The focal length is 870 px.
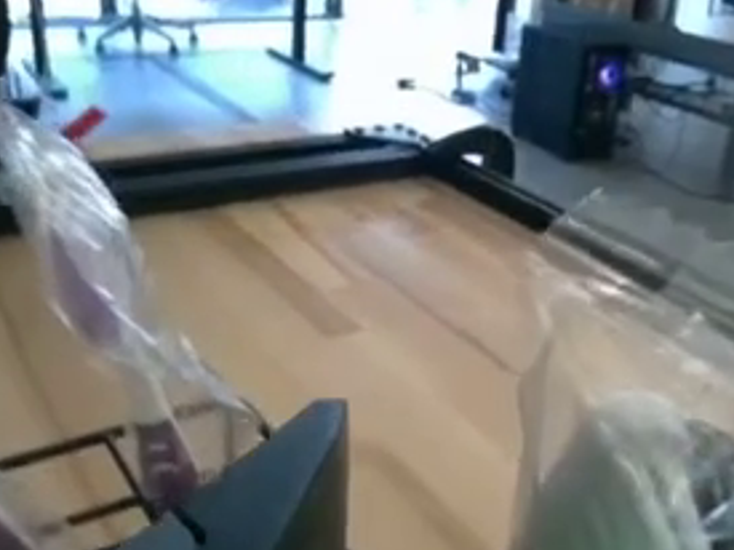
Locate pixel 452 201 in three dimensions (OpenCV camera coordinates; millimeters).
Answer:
(66, -56, 660)

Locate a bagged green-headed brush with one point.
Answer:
[615, 548]

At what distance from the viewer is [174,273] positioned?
0.525 meters

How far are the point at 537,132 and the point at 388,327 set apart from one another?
10.621 ft

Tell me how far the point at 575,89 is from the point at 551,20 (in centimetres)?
37.5

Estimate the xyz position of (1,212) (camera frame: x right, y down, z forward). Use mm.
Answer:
(-226, -39, 553)

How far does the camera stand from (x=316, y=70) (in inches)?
169.52

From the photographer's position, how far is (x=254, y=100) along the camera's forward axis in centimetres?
375.3

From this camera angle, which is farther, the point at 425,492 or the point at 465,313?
the point at 465,313

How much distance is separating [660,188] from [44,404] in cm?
312.5

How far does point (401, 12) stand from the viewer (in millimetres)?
4953

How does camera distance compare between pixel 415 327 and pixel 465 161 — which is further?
pixel 465 161

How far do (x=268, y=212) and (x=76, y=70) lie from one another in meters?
3.700

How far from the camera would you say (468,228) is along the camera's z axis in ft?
2.025

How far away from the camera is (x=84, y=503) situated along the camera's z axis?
13.39 inches

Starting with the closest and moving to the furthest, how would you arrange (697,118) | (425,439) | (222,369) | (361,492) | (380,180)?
(361,492)
(425,439)
(222,369)
(380,180)
(697,118)

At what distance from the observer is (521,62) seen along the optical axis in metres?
3.632

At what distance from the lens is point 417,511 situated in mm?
342
